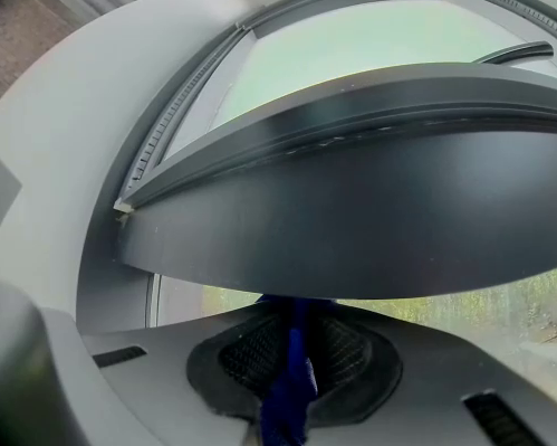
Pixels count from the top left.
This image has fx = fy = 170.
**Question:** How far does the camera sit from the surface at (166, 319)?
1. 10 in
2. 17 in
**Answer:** 1

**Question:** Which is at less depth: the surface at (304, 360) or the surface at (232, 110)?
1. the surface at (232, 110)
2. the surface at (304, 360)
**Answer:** 2

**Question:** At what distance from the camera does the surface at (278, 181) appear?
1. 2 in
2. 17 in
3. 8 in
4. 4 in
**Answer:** 4

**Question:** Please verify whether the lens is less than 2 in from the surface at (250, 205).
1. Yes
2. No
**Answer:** 2

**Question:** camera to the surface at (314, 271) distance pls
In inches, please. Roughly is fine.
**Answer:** 3 in.

